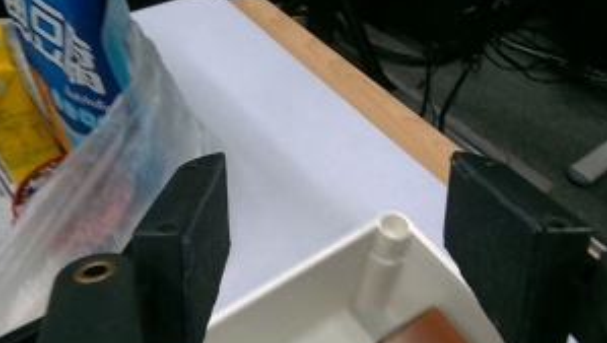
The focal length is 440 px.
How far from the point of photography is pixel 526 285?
0.236 feet

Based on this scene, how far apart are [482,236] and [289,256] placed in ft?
0.84

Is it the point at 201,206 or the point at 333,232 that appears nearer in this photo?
the point at 201,206

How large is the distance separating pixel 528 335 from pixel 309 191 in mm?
299

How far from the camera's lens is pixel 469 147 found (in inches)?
53.44

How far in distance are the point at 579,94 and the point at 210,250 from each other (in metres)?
1.80

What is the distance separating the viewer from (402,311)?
285 millimetres

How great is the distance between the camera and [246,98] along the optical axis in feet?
1.46

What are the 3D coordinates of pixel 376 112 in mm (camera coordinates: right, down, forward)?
(77, -63, 466)

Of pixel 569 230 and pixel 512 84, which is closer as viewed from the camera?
pixel 569 230

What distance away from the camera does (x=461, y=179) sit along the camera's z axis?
91mm

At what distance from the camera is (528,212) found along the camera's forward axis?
0.07 metres

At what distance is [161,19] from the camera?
1.740ft

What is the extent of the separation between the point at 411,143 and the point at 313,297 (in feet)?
0.75

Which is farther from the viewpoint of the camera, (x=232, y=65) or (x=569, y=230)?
(x=232, y=65)

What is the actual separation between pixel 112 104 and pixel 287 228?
161 millimetres

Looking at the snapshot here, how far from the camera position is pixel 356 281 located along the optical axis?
0.927 feet

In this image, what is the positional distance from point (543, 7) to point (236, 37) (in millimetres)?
1742

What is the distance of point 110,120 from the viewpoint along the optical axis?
0.734 ft

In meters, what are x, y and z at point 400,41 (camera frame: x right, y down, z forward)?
(0.381, -0.509, 1.713)

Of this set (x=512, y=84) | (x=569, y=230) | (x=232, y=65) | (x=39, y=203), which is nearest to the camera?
(x=569, y=230)

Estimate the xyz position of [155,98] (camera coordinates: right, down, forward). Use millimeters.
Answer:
(-87, -43, 257)

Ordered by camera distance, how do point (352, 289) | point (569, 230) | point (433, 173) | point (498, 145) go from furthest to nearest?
point (498, 145) > point (433, 173) > point (352, 289) > point (569, 230)
